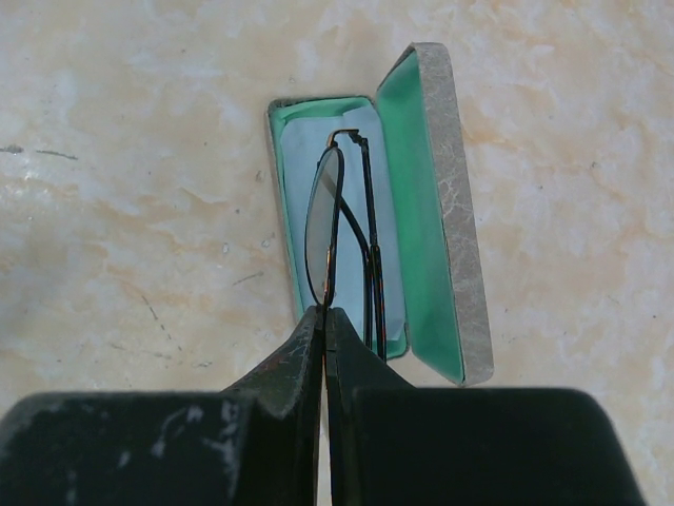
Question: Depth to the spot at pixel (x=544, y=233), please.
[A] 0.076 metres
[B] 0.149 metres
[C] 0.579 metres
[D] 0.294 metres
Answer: [D] 0.294 metres

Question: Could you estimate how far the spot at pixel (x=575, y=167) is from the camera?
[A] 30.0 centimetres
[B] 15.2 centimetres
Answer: [A] 30.0 centimetres

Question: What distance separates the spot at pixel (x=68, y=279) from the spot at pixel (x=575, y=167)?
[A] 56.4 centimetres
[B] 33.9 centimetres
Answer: [B] 33.9 centimetres

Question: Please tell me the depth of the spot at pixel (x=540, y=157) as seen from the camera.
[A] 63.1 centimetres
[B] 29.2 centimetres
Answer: [B] 29.2 centimetres

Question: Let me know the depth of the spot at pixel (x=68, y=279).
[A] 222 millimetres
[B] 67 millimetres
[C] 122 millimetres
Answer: [A] 222 millimetres

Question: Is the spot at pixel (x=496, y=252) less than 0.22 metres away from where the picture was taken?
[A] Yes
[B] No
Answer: [B] No

